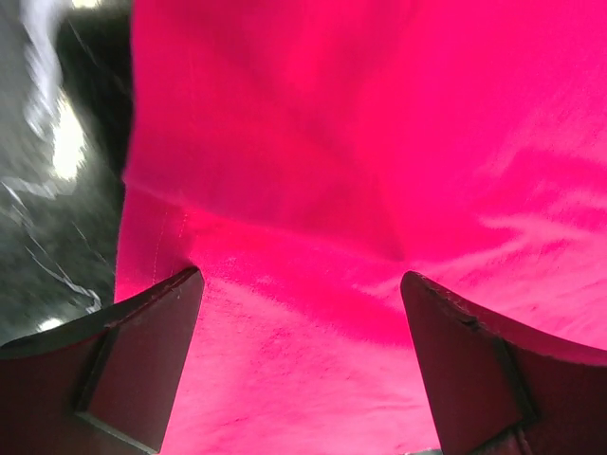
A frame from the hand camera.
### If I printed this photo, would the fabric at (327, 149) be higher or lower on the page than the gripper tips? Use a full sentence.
The fabric at (327, 149) is higher in the photo.

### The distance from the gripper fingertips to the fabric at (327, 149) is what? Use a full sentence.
Measured from the fingertips, the fabric is 54 millimeters away.

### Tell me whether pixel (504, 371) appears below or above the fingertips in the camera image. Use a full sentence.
In the camera image, pixel (504, 371) is below the fingertips.

